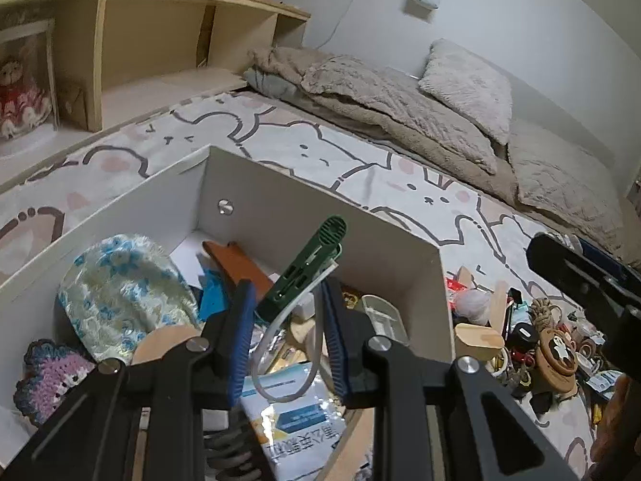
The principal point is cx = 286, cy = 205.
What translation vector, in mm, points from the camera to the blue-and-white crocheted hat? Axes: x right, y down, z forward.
(-113, 55, 175)

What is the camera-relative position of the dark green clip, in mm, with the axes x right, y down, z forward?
(7, 22, 115)

